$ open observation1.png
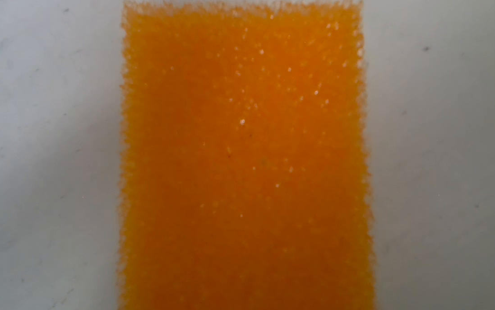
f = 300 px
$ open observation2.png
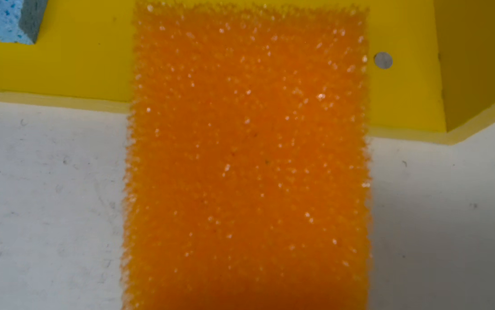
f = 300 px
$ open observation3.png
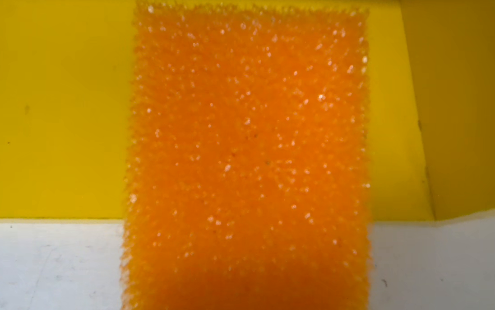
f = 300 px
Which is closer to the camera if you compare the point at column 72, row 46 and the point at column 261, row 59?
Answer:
the point at column 261, row 59
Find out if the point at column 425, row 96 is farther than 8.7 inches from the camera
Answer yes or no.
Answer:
no
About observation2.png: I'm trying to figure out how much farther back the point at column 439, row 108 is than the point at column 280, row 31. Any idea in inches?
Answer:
2.9 inches
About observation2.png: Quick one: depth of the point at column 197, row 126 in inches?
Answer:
3.1 inches
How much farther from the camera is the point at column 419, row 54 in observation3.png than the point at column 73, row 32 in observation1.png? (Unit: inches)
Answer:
1.3 inches
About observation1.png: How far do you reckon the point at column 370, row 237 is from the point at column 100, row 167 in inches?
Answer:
3.7 inches
